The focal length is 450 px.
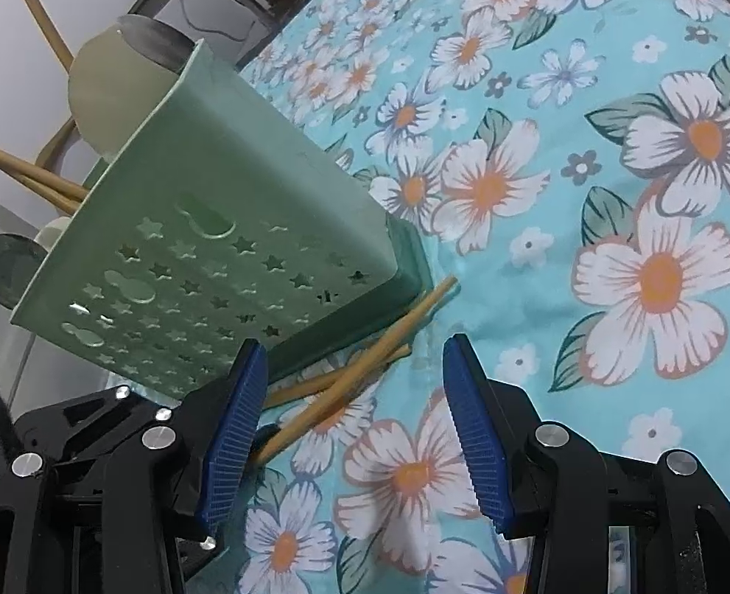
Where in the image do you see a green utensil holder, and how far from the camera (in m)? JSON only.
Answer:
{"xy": [211, 235], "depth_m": 0.165}

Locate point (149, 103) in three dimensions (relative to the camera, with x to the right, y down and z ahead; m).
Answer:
(-0.079, -0.069, 0.142)

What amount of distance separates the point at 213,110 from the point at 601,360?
149 mm

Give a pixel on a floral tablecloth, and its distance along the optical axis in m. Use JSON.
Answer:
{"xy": [675, 110], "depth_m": 0.142}

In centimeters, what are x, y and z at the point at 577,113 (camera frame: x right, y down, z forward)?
(9.8, -8.1, 17.8)

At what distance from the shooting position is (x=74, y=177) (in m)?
1.282

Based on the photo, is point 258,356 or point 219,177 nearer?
point 258,356

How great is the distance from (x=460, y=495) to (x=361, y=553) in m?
0.050

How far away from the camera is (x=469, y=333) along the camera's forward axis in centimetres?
17.7

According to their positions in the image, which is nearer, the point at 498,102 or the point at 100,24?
the point at 498,102

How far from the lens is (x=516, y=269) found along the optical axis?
17.4 cm

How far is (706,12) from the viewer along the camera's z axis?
141 mm

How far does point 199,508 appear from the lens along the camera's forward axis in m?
0.068

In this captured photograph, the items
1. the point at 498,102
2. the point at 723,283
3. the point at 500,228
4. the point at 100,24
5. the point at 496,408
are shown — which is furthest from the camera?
the point at 100,24

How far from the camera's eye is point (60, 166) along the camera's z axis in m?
1.238

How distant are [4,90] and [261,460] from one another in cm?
163.1

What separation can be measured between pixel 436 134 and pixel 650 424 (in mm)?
191

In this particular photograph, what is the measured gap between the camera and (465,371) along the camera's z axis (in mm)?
107

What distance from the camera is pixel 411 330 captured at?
0.196 m
